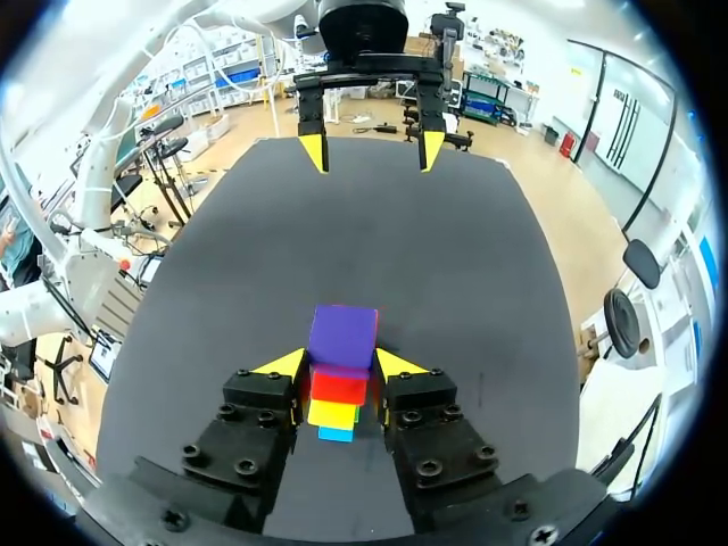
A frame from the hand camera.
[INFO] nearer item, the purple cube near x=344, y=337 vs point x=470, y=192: The purple cube near x=344, y=337.
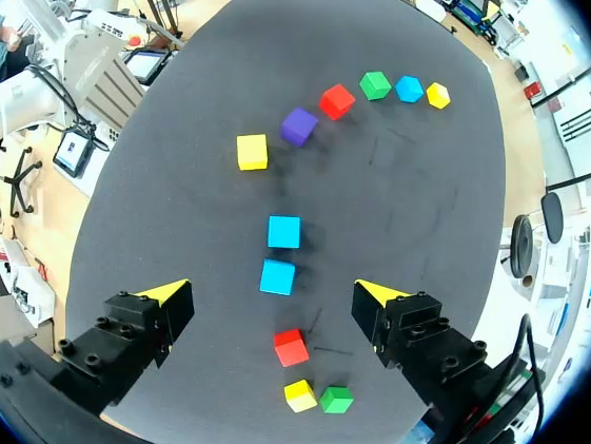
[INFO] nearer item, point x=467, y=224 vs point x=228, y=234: Point x=228, y=234.
